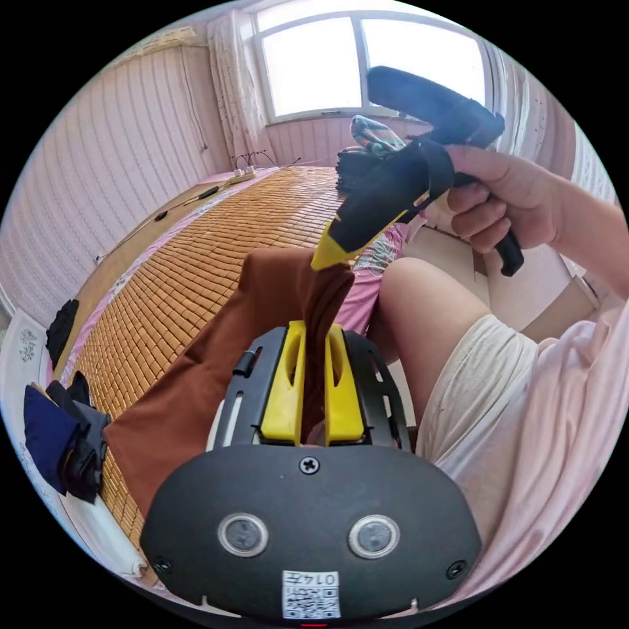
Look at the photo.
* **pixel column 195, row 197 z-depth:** 1297 millimeters.
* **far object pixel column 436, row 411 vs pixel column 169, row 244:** Pixel column 169, row 244.
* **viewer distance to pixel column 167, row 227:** 1005 millimeters.
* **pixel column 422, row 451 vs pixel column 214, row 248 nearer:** Pixel column 422, row 451.
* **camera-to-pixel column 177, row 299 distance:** 563 millimeters.
